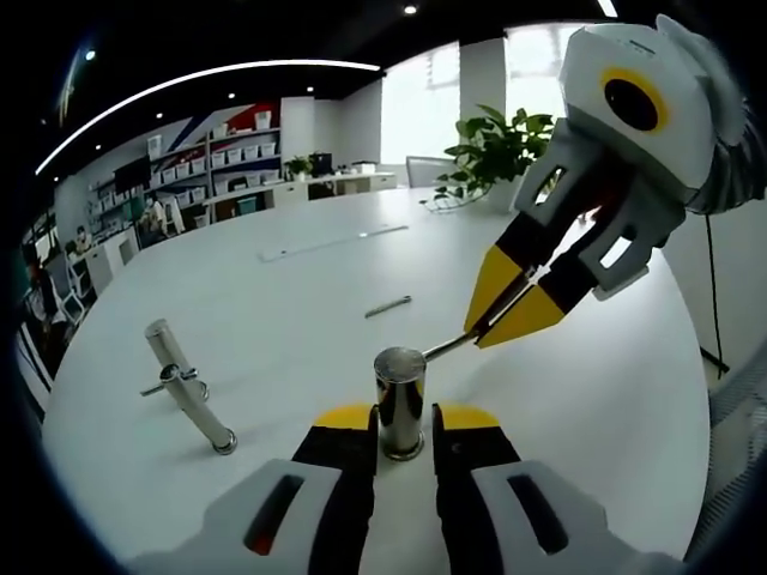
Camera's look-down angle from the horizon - 28 degrees
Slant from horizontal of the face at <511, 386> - 0 degrees
